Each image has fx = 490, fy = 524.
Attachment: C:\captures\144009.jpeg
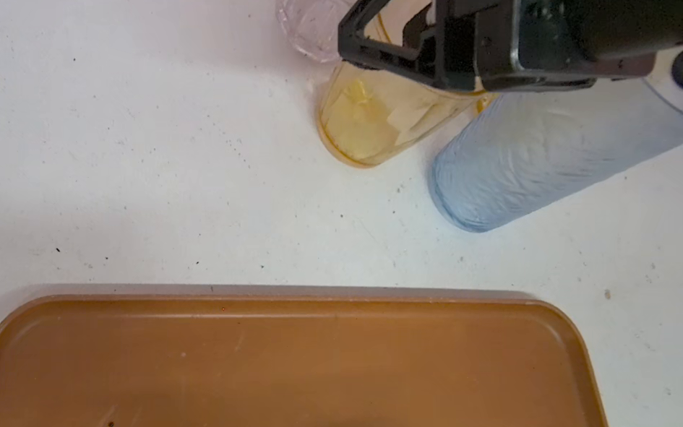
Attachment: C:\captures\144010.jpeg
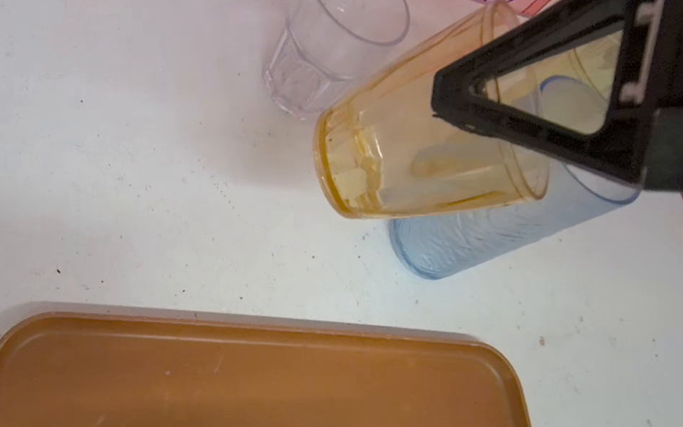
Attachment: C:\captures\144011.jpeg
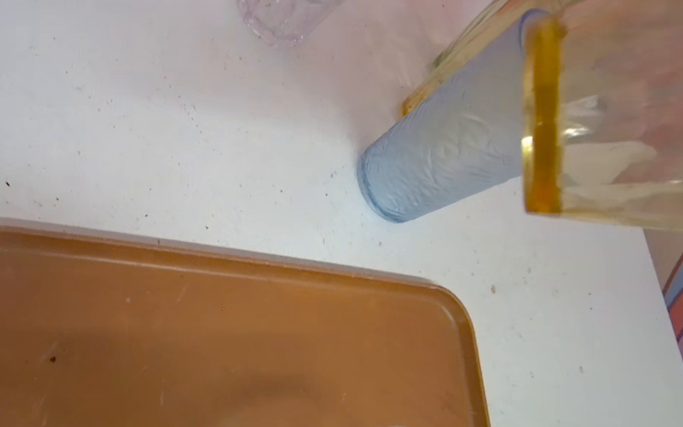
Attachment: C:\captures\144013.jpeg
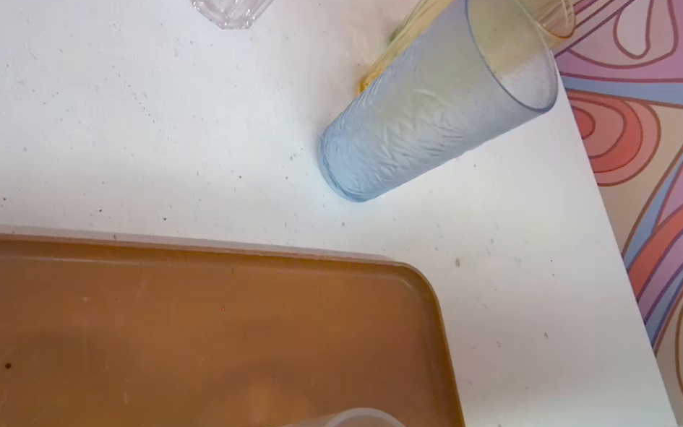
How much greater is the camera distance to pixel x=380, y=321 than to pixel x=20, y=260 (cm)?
16.4
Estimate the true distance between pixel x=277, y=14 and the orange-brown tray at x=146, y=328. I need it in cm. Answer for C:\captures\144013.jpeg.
28.9
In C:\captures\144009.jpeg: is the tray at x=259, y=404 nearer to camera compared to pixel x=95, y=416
No.
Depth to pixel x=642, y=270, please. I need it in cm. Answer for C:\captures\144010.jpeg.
60.8
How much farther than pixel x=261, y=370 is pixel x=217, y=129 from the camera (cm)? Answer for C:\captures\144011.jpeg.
4.9
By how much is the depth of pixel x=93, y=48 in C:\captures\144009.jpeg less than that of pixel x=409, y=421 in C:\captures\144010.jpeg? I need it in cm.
5.5
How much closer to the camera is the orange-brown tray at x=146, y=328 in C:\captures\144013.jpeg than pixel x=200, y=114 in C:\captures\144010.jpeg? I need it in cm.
11.7
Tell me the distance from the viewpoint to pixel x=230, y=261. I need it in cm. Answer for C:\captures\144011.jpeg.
29.7
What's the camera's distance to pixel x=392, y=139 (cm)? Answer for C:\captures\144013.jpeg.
35.8
